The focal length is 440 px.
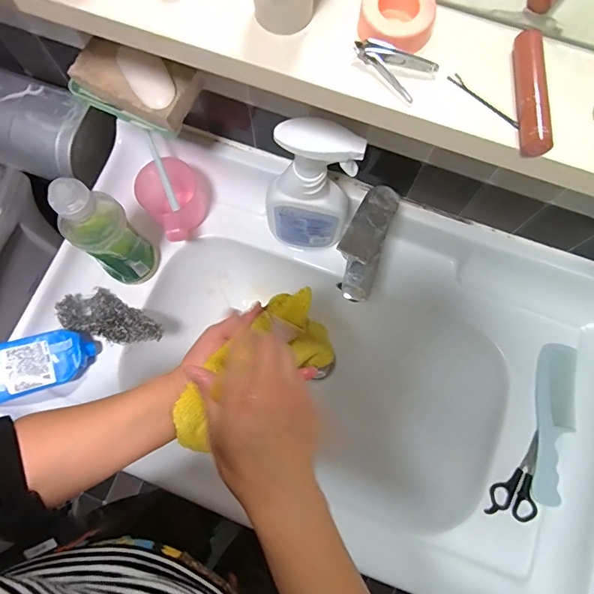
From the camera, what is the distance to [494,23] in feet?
1.031

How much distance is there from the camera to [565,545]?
0.557 meters

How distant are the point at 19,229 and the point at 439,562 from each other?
1200 mm

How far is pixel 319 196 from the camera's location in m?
0.534

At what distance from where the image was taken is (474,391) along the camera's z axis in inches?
26.22

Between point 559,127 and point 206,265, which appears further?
point 206,265

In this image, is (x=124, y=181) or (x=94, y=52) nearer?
(x=94, y=52)

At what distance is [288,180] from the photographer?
1.728 feet

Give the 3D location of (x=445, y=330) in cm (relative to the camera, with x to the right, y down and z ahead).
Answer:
(23.5, 5.3, 69.4)

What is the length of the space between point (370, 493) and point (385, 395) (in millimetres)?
151

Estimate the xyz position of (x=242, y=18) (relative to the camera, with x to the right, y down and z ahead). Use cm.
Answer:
(-4.0, -20.4, 32.2)

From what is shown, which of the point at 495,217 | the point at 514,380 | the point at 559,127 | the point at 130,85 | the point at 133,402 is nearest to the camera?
the point at 559,127

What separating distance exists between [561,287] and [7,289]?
1.312m

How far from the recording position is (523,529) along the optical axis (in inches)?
22.72

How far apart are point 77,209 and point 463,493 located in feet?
1.994

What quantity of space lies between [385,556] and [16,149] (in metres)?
0.814

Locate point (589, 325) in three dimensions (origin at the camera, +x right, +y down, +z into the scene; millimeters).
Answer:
(419, 41, 630)

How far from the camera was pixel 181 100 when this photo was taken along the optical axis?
0.477 meters

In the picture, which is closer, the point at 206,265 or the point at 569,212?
the point at 569,212

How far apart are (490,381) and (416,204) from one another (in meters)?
0.289

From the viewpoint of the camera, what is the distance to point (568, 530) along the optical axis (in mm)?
563

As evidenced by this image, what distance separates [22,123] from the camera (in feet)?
2.197

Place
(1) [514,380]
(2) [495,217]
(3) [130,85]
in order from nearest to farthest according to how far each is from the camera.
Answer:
(3) [130,85], (2) [495,217], (1) [514,380]
